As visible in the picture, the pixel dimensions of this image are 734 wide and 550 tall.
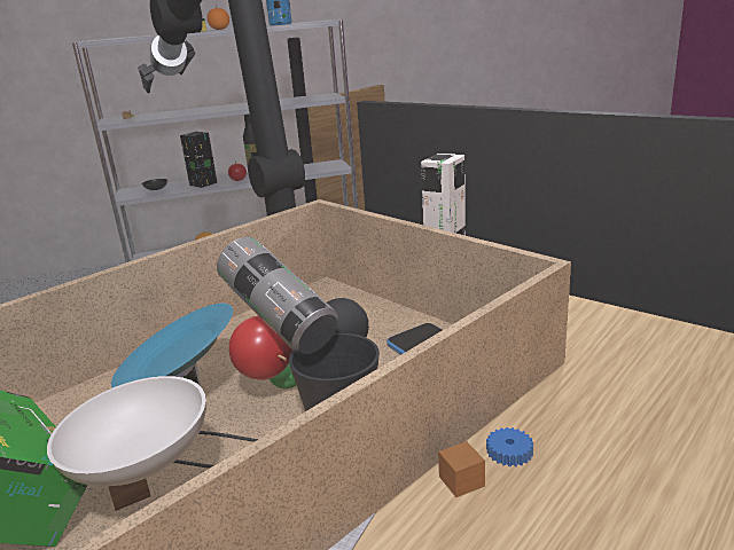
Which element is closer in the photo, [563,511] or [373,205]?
[563,511]

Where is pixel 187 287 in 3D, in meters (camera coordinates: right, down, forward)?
(-0.224, 0.015, 0.782)

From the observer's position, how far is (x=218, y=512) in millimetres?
389

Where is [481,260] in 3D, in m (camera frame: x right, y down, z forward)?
(0.130, -0.016, 0.712)

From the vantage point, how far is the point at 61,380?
2.292ft

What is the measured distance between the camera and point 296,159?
0.99m

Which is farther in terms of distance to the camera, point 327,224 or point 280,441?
point 327,224

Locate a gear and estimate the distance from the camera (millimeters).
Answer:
(509,447), 553 millimeters

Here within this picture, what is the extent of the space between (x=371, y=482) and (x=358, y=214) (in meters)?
0.43

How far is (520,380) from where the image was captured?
24.59 inches

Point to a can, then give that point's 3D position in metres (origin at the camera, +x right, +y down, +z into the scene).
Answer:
(276, 296), at (-0.083, 0.019, 0.574)

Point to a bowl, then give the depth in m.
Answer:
(129, 431), 0.536 m

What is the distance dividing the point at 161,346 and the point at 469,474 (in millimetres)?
364

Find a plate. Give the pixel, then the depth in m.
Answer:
(176, 345), 0.676 m

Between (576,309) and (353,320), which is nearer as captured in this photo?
(353,320)

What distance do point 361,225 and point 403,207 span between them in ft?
1.28

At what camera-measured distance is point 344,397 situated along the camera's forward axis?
17.66 inches

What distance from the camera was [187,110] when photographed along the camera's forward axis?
218.0 cm

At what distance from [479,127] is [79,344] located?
0.70 m

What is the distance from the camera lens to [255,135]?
0.98 m

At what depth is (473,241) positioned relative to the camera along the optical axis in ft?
2.34
